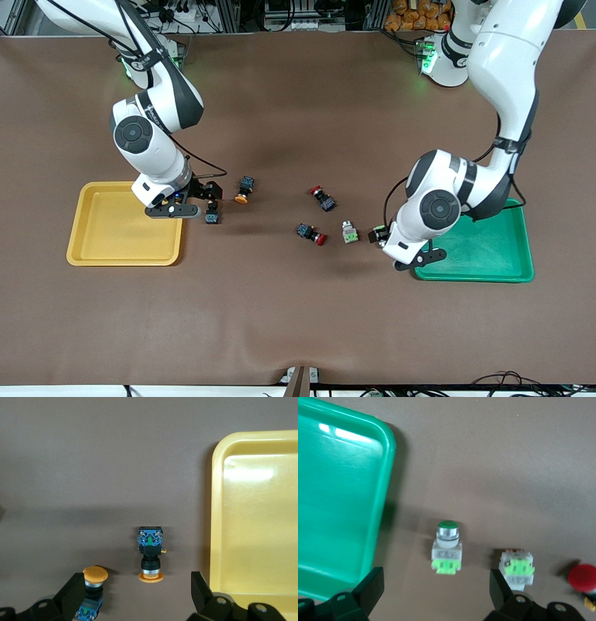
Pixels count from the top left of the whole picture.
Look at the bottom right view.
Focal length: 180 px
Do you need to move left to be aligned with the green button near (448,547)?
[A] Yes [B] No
[B]
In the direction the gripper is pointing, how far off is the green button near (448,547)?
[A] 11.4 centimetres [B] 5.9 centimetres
[B]
